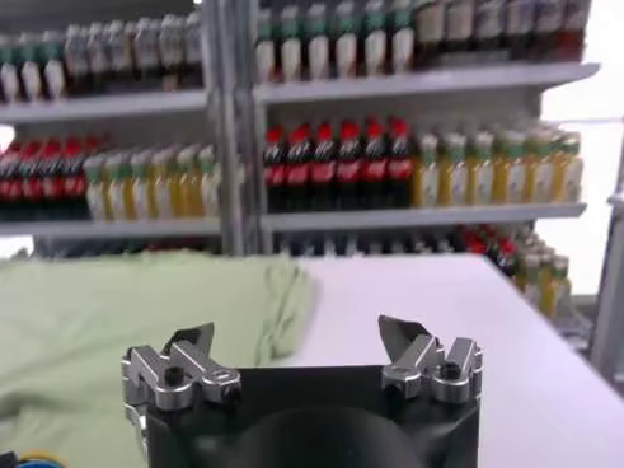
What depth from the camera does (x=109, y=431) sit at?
0.292 meters

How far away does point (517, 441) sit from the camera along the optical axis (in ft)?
0.938

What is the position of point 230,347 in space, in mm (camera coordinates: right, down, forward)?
(-72, 100, 365)

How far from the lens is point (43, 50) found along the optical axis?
832 millimetres

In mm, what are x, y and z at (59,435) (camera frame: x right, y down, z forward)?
(-181, 144, 288)

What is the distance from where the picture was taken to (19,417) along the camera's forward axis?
11.95 inches

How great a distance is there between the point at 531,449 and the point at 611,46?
1.348 m

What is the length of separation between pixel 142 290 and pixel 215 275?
0.080m

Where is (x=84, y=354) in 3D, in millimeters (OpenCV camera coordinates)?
(-204, 107, 363)

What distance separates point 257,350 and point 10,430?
7.61 inches

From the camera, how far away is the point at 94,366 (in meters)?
0.348

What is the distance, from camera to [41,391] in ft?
1.056

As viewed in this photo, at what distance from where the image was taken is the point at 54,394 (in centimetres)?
32.1

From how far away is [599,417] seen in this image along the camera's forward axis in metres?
0.306

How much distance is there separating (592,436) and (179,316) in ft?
1.139

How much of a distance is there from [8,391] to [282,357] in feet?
0.730

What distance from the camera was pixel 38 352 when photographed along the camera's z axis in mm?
364
